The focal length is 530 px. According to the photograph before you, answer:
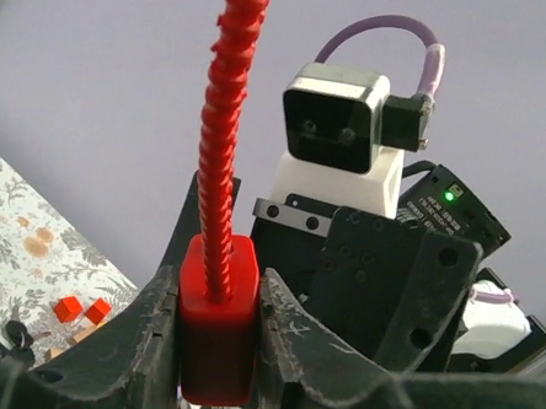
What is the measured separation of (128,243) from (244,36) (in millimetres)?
864

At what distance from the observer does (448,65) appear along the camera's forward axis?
0.74m

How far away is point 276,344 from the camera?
92mm

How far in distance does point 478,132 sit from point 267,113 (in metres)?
0.30

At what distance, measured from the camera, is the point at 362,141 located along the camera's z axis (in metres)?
0.23

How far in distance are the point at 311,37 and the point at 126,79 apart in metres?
0.30

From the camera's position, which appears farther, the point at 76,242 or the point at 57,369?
the point at 76,242

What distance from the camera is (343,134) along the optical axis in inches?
9.30

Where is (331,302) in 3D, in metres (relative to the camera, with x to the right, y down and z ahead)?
(0.024, 0.042, 0.228)

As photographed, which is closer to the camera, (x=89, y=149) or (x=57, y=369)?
(x=57, y=369)

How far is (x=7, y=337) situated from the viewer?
0.61 m

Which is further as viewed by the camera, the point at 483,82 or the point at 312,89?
the point at 483,82

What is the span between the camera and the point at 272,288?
0.12 meters

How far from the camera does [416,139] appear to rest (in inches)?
9.29

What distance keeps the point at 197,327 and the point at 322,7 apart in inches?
28.17

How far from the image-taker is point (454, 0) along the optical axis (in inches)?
28.53

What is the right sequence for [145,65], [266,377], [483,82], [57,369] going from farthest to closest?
[145,65], [483,82], [266,377], [57,369]

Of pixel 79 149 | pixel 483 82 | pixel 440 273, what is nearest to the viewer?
pixel 440 273

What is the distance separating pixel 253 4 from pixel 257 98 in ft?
2.42

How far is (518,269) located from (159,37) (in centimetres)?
63.6

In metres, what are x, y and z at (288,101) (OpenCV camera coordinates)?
(0.006, -0.046, 0.237)

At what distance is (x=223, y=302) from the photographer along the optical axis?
0.380ft

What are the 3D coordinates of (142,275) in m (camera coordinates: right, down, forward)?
(-0.232, 0.125, 0.911)
